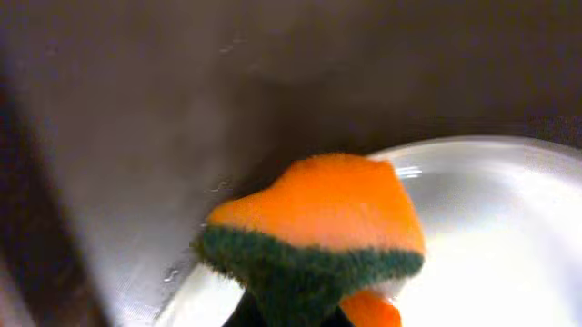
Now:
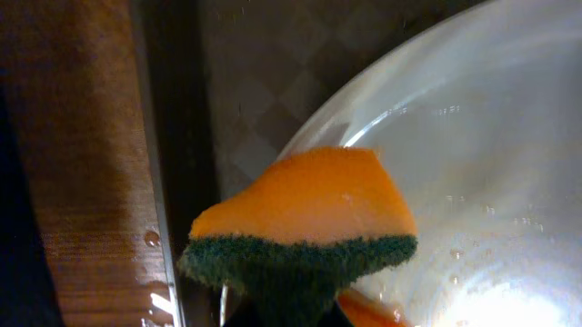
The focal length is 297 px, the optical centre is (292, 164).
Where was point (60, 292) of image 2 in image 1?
out of view
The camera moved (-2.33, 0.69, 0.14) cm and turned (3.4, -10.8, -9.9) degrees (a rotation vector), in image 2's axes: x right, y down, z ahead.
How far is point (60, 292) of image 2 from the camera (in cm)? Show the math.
Same point in image 1: out of view, so can't triangulate
Depth by eye: about 12.3 cm
